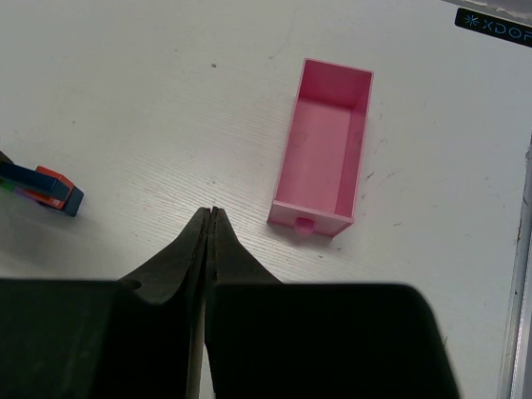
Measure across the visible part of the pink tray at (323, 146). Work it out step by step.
Physical size ≈ 17.7 cm
Opposite edges: (308, 231), (345, 67)
Apparent size = √((345 - 308)² + (231 - 67)²) = 168 px
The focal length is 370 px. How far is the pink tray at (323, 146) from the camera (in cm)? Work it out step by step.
Distance from the camera = focal length · physical size / apparent size = 370 · 17.7 / 168 = 39.0 cm
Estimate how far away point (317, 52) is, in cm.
48.2
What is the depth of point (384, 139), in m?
0.437
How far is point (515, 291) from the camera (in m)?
0.376
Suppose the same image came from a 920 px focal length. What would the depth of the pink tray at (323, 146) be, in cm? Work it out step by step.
Distance from the camera = focal length · physical size / apparent size = 920 · 17.7 / 168 = 96.9 cm
